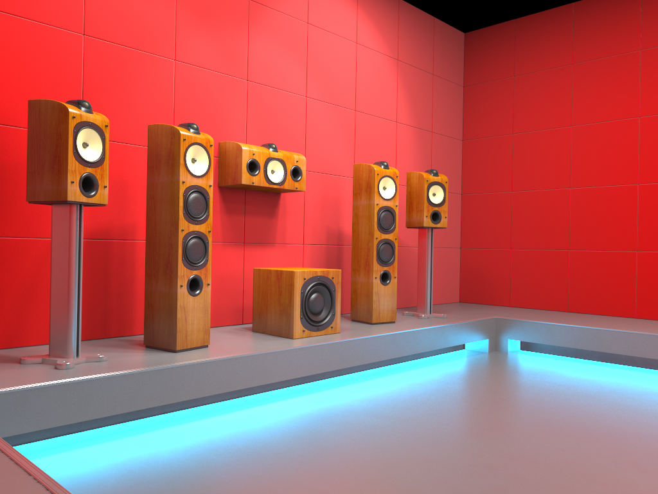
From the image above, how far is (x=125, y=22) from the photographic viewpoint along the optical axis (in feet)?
9.65

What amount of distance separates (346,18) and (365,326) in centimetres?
224

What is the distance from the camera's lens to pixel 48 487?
1113 millimetres

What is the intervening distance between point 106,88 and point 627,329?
3.38 metres

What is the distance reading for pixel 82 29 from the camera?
278cm

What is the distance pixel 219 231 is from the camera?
3373 mm

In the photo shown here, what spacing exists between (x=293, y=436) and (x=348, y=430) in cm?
23

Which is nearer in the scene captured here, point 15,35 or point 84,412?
point 84,412

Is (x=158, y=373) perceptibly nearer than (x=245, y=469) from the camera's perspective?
No

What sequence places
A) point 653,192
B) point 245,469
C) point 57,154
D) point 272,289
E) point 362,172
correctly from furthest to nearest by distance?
point 653,192, point 362,172, point 272,289, point 57,154, point 245,469

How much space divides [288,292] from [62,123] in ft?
4.45

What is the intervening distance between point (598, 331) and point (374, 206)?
1.66 meters

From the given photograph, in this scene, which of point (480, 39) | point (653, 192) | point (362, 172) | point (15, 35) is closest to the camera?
point (15, 35)

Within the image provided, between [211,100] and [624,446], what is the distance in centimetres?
268

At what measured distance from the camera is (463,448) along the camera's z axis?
2115mm

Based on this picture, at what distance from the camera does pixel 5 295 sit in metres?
2.56

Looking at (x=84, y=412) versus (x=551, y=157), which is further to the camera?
(x=551, y=157)

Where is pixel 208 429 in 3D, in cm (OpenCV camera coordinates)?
(-48, 73, 227)

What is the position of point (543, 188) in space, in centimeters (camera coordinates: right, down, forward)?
(179, -48, 475)

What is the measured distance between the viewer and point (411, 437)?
2227 millimetres

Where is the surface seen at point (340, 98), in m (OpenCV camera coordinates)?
(0.09, -1.07, 4.11)

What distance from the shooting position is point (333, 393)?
9.43ft

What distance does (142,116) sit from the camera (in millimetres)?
3015
